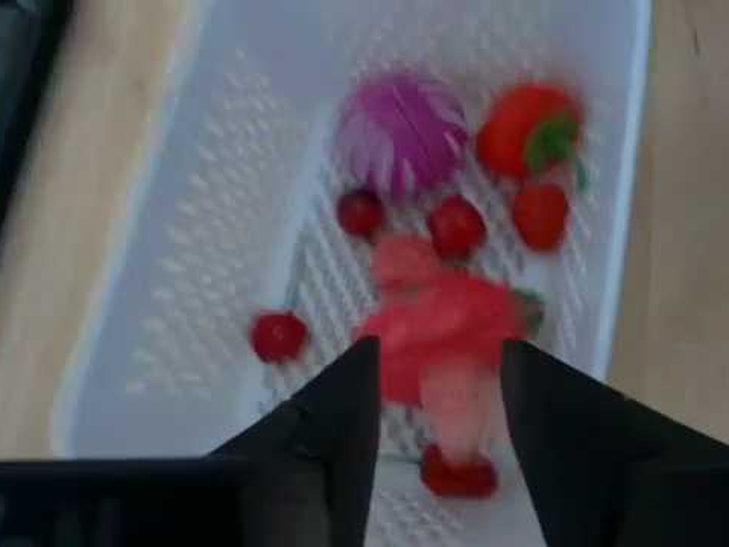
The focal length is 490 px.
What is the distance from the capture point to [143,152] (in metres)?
0.284

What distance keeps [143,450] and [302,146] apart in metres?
0.150

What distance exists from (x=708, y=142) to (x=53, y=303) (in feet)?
1.090

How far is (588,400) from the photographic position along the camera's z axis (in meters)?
0.072

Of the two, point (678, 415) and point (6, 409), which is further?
point (6, 409)

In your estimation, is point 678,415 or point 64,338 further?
point 64,338

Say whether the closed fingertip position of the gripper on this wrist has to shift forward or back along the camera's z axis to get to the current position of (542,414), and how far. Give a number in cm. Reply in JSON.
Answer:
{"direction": "back", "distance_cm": 2.7}

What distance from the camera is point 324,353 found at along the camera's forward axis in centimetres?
21.9

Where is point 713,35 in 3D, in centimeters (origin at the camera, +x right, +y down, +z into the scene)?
(15.8, -10.8, 21.1)

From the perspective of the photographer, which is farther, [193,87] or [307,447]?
[193,87]

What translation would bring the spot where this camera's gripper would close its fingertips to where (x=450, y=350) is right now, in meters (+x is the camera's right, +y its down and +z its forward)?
(0.012, 0.006, 0.060)

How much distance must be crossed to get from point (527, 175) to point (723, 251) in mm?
85

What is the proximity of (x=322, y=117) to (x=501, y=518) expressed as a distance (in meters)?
0.194

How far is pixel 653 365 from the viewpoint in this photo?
18.7 cm

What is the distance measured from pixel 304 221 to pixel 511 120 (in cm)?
10.5

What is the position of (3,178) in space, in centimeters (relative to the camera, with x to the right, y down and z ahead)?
(-20.9, -5.5, 29.7)

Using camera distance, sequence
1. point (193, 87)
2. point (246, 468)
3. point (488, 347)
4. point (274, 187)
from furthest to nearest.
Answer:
point (274, 187)
point (193, 87)
point (488, 347)
point (246, 468)

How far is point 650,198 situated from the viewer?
202 millimetres

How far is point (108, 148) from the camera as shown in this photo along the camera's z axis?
29.2 cm

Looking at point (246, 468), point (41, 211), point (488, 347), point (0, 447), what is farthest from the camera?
point (41, 211)

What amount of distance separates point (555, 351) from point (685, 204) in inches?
3.32

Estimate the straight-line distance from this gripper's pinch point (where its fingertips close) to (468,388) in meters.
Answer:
0.067

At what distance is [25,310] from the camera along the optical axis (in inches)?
11.01

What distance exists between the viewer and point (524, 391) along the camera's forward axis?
8.9 centimetres

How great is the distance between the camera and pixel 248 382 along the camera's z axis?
0.742 feet

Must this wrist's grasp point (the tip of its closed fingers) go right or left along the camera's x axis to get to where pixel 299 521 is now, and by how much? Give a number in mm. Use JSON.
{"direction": "left", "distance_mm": 24}

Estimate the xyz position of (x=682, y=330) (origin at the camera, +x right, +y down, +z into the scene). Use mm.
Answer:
(127, 23, 187)
